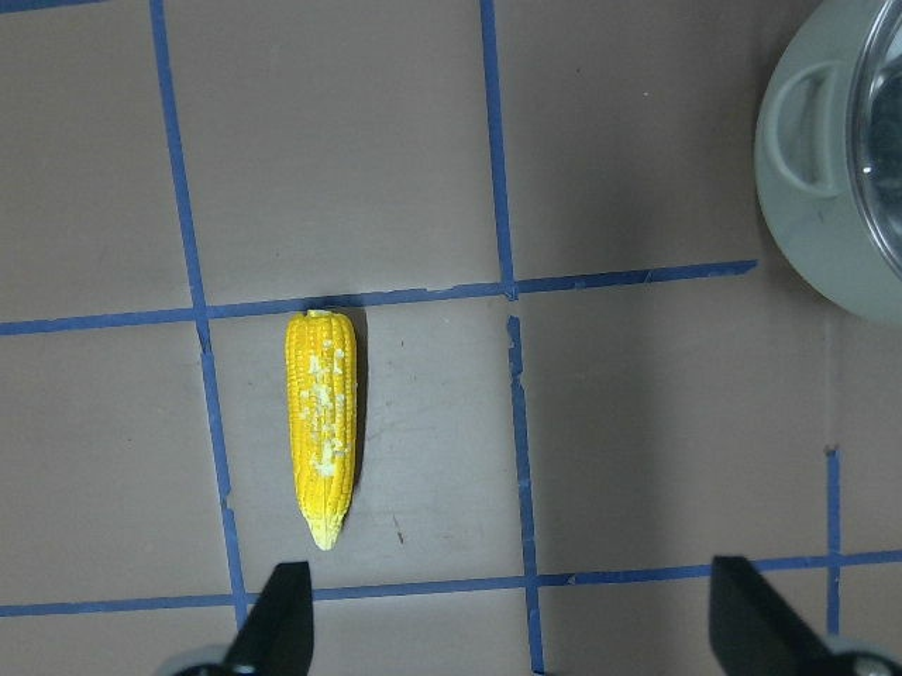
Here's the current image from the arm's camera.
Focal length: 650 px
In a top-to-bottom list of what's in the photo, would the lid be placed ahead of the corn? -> yes
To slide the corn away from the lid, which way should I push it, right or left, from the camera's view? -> left
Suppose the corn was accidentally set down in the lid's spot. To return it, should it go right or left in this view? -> left
